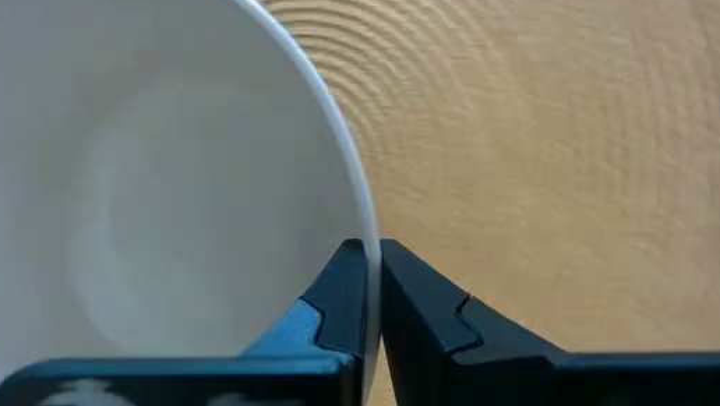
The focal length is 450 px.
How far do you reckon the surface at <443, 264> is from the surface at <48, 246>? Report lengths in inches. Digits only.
5.4
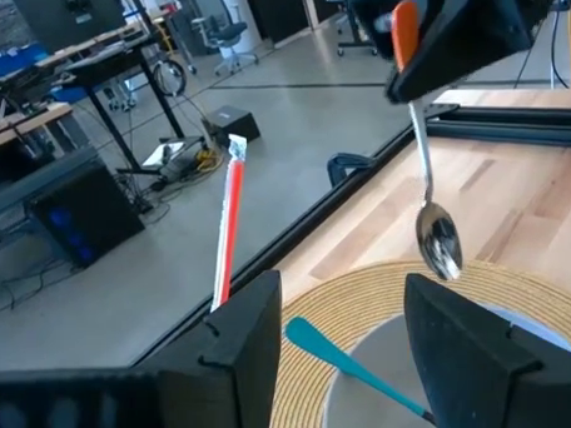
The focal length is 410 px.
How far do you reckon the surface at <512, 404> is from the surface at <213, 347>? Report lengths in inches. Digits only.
1.8
